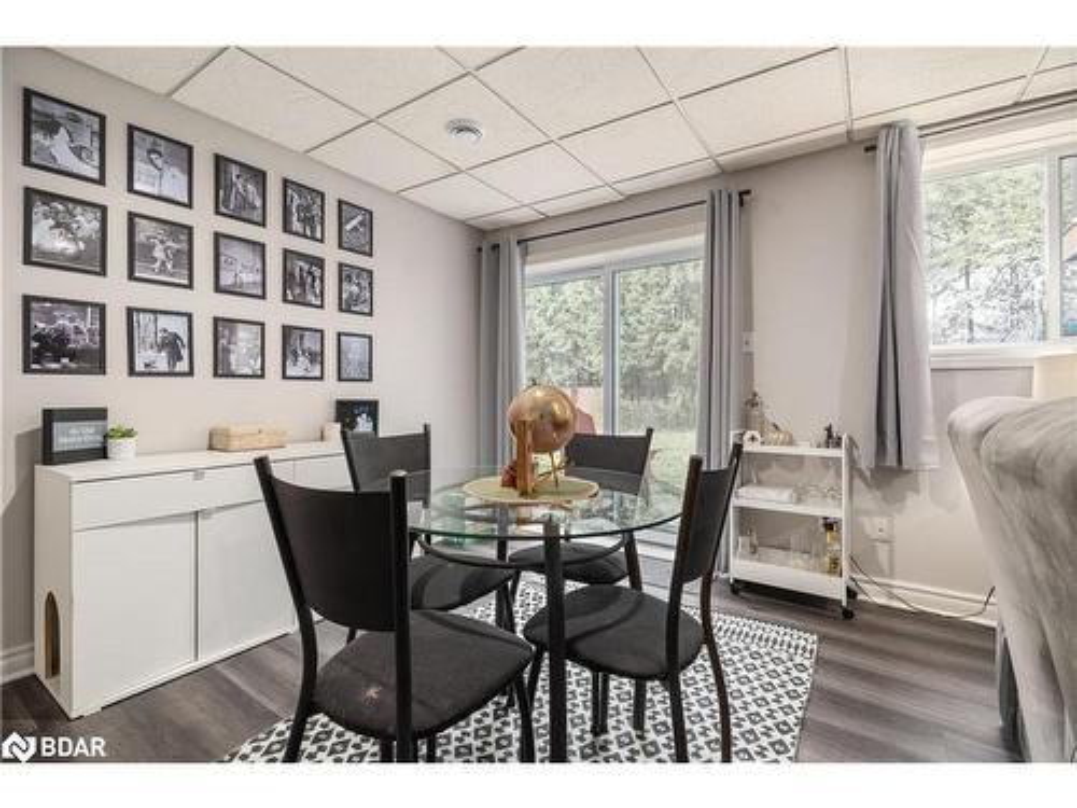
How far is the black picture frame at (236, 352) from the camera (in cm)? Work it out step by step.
Edges: (239, 319), (239, 378)
True span ≈ 28.5 cm
Span in the image = 378 − 319 = 59 px
Focal length ≈ 500 px
Depth = focal length × true span / span in the image = 500 × 28.5 / 59 = 241.5 cm
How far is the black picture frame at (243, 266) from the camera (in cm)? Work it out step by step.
Edges: (240, 237), (240, 296)
True span ≈ 28.1 cm
Span in the image = 296 − 237 = 59 px
Depth = focal length × true span / span in the image = 500 × 28.1 / 59 = 238.1 cm
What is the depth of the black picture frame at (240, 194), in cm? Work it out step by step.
Edges: (216, 154), (265, 226)
True span ≈ 42.0 cm
Span in the image = √((265 − 216)² + (226 − 154)²) = 87 px
Depth = focal length × true span / span in the image = 500 × 42.0 / 87 = 241.4 cm
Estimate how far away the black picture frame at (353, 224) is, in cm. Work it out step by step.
Edges: (355, 204), (355, 254)
True span ≈ 29.8 cm
Span in the image = 254 − 204 = 50 px
Depth = focal length × true span / span in the image = 500 × 29.8 / 50 = 298.0 cm
